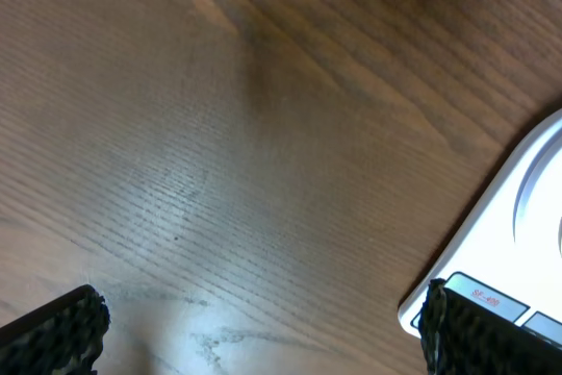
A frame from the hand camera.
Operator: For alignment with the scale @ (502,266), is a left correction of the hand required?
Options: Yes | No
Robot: No
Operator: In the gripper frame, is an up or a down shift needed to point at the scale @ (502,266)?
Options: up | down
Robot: down
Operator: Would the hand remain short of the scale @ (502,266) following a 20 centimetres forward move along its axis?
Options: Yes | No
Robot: No
